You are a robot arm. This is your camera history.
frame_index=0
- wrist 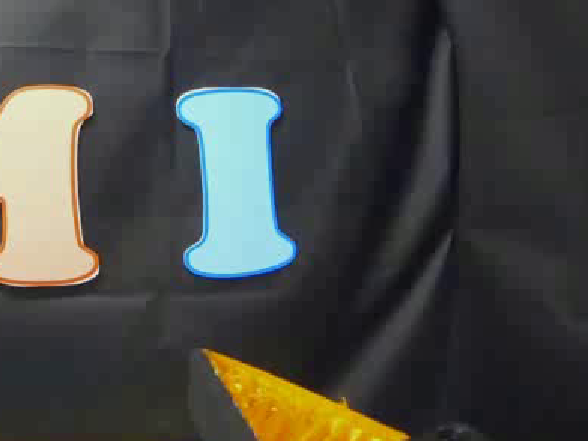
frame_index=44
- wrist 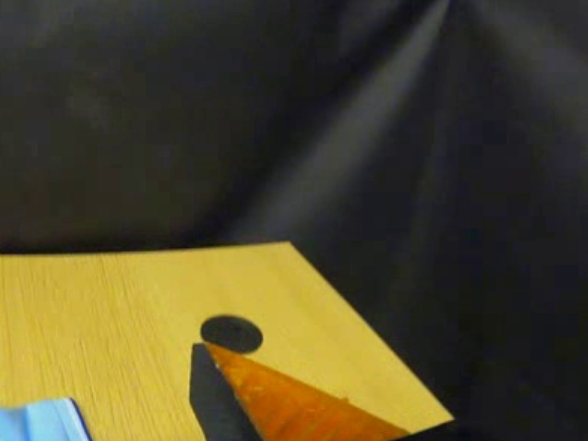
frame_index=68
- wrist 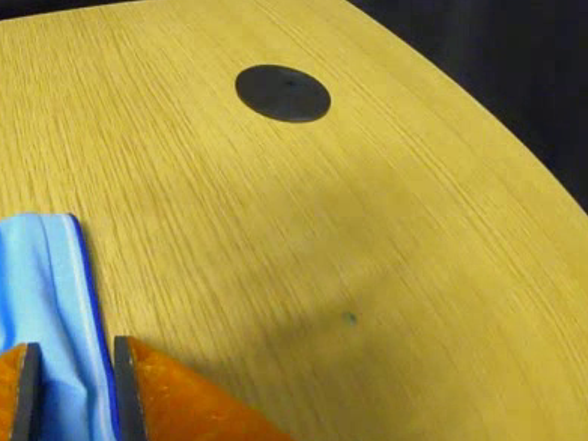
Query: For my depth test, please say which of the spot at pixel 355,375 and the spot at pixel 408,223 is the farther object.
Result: spot at pixel 408,223
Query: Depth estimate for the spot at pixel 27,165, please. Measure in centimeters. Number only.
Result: 17.4
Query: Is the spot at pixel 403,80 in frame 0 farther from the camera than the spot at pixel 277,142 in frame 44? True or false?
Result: true
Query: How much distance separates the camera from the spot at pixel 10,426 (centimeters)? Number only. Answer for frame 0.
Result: 56.1
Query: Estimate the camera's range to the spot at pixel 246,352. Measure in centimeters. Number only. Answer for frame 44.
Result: 37.8
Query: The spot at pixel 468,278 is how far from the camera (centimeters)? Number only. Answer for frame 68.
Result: 20.6
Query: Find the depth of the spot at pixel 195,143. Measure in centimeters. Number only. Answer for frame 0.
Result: 67.8
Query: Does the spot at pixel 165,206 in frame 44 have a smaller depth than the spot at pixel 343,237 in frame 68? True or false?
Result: false
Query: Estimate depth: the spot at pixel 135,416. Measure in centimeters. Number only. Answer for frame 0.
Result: 64.7
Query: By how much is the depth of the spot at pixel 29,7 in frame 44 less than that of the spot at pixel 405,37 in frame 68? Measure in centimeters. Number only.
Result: 26.8
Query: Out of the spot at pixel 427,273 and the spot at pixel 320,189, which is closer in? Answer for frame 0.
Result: spot at pixel 320,189
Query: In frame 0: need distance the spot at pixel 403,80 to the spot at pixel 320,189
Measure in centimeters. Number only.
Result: 31.3
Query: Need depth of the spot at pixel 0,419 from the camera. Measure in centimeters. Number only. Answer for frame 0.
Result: 55.4
